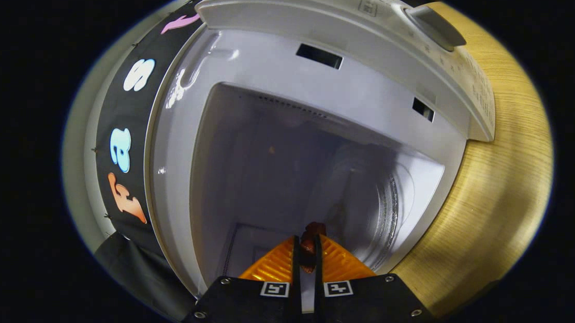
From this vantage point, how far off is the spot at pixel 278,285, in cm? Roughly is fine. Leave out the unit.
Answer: 6
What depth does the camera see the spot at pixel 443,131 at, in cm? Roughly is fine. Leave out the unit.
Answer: 9
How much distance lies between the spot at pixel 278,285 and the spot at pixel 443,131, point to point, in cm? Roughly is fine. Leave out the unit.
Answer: 16
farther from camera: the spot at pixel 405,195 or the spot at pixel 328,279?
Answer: spot at pixel 405,195
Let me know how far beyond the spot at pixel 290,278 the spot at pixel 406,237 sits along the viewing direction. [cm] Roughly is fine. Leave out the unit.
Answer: 4
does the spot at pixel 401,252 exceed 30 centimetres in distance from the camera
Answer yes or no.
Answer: no
